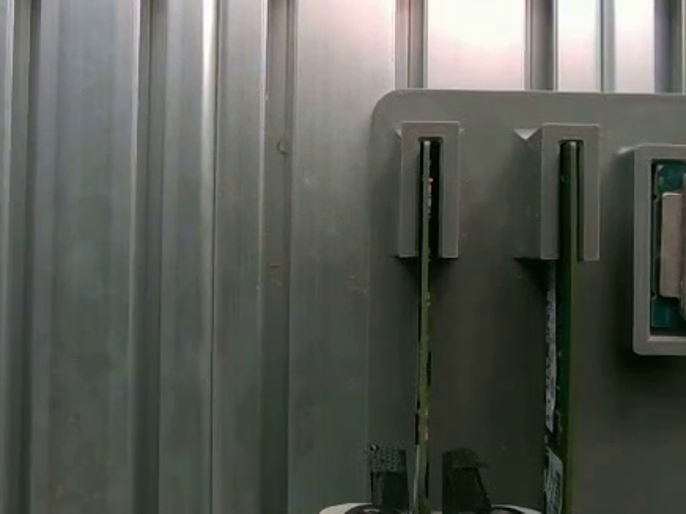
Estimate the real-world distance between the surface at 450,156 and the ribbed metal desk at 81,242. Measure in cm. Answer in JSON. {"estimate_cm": 11.7}
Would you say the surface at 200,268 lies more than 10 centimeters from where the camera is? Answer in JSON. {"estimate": true}
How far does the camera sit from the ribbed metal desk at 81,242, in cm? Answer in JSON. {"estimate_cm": 19.6}
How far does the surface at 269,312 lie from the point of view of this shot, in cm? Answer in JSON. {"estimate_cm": 19.2}
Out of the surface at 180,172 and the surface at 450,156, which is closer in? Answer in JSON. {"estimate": "surface at 450,156"}
